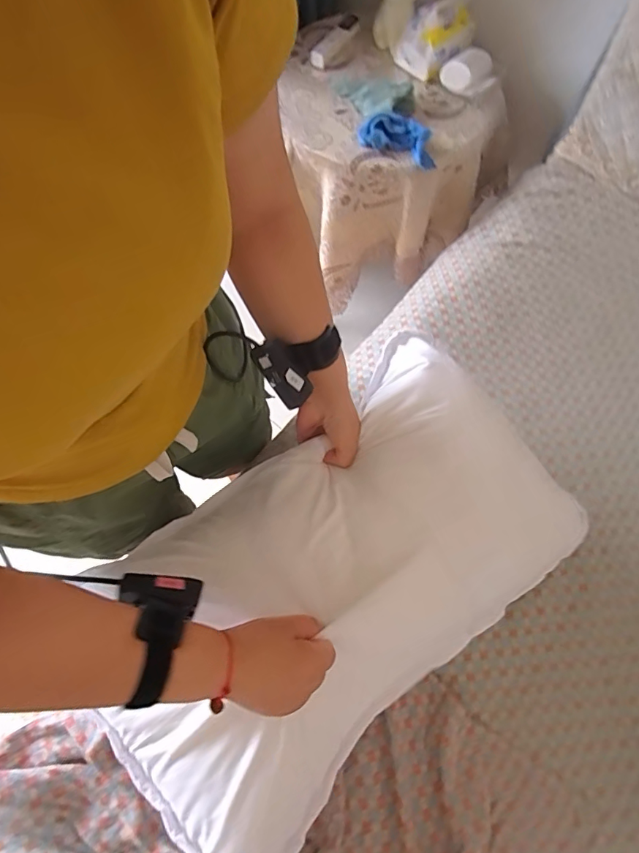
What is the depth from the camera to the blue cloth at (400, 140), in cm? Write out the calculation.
Opposite edges: (358, 134), (433, 161)
Actual span parallel to the image plane ≈ 15.0 cm
Span in the image = √((433 − 358)² + (161 − 134)²) = 80 px
Focal length ≈ 460 px
Depth = focal length × actual span ÷ span in the image = 460 × 15.0 ÷ 80 = 86.2 cm
